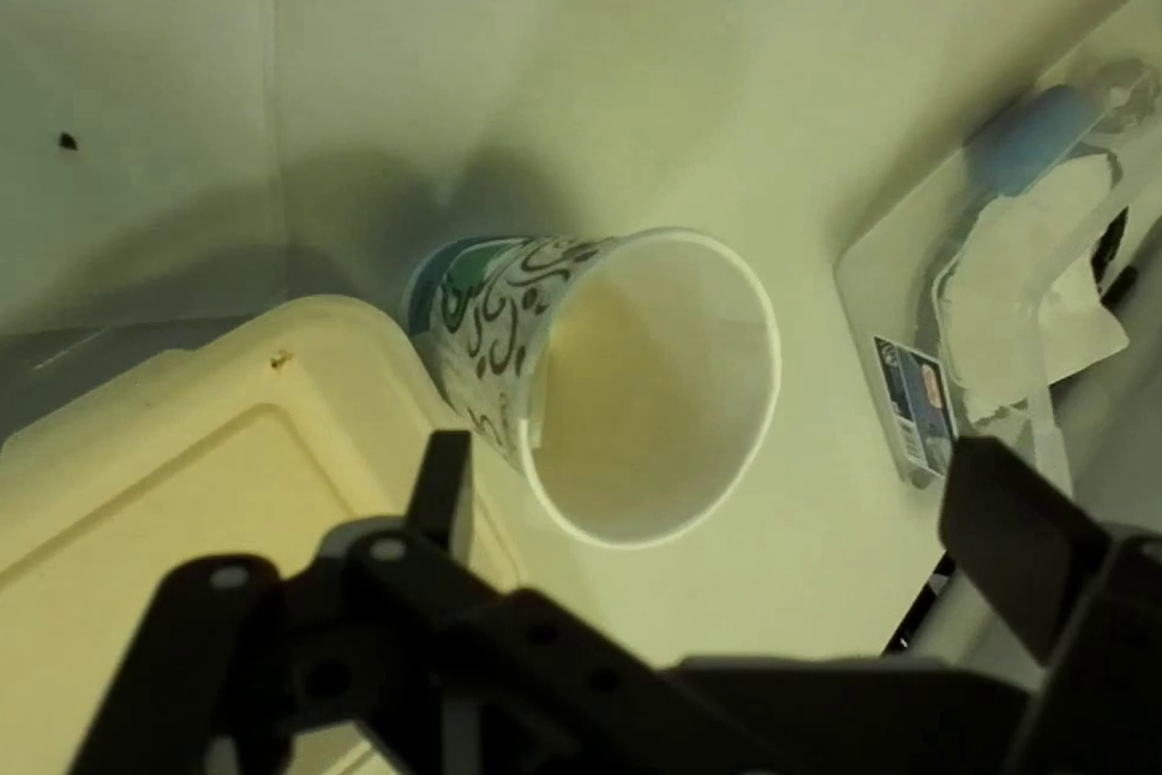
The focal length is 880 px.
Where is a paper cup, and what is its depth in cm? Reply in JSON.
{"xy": [596, 341], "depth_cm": 30.9}
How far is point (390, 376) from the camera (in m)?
0.266
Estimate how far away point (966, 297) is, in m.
0.439
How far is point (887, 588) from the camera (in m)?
0.512
